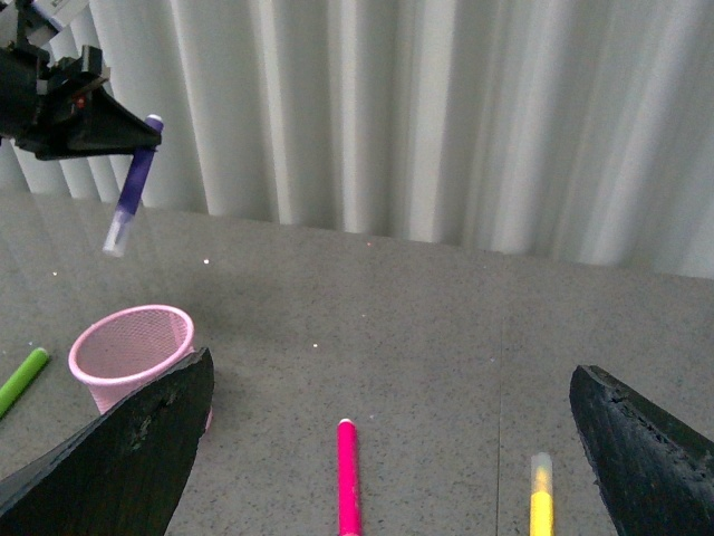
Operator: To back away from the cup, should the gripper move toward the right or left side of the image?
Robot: Right
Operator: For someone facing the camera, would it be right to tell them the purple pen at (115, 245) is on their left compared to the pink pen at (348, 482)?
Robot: No
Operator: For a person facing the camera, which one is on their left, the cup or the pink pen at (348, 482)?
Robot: The pink pen
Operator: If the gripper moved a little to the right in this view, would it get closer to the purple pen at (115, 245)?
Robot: No
